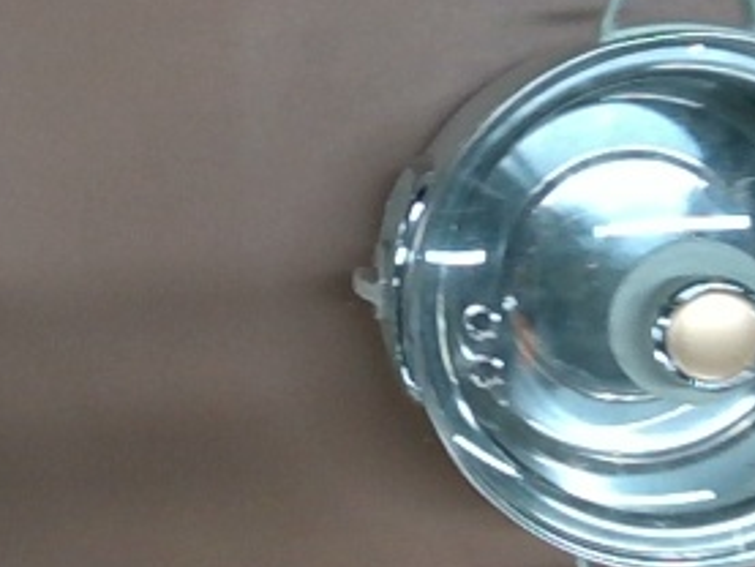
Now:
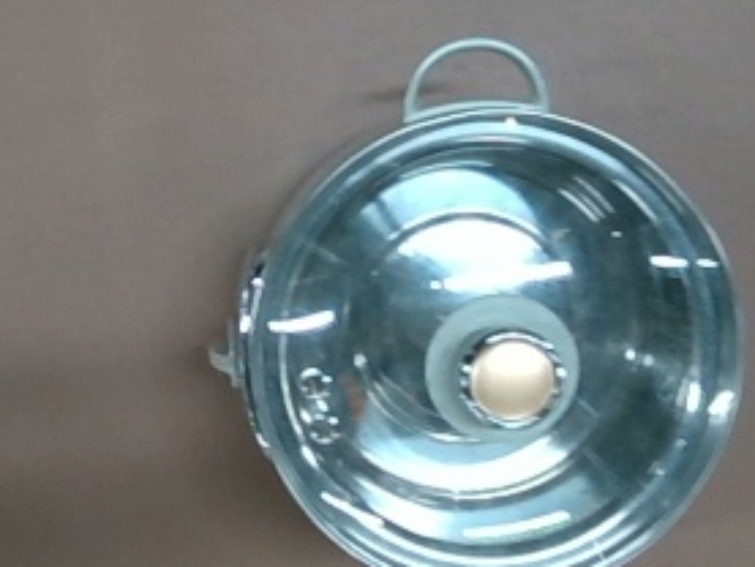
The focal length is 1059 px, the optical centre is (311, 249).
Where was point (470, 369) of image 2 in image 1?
[666, 320]
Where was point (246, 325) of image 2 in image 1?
[405, 253]
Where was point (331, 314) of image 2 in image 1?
[483, 251]
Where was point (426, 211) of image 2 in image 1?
[597, 145]
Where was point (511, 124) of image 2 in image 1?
[723, 51]
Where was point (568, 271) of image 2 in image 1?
[748, 224]
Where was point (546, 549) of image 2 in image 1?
[713, 524]
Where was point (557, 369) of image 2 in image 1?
out of view
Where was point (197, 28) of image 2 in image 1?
out of view
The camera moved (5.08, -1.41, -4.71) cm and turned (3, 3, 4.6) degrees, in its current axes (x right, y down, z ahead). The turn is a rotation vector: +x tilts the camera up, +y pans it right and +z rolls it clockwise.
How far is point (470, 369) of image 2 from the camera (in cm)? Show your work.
Match in image 1: (666, 320)
Lens distortion: small
Without the rotation = (666, 320) rotated by (-3, -3, -4.6) degrees = (613, 348)
Disparity in x = 613 - 470 = 143 px
Pixels from centre = 613 - 311 = 302 px
Depth = (focal length * move right - pixels from centre * move ahead) / disparity = (1059 * 5.08 - 302 * (-4.71)) / 143 = (5379.72 - (-1422.42)) / 143 = 6802.14 / 143 = 47.6 cm
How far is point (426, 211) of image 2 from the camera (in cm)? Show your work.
Match in image 1: (597, 145)
Lens distortion: small
Without the rotation = (597, 145) rotated by (-3, -3, -4.6) degrees = (530, 182)
Disparity in x = 530 - 426 = 104 px
Pixels from centre = 530 - 311 = 219 px
Depth = (focal length * move right - pixels from centre * move ahead) / disparity = (1059 * 5.08 - 219 * (-4.71)) / 104 = (5379.72 - (-1031.49)) / 104 = 6411.21 / 104 = 61.6 cm
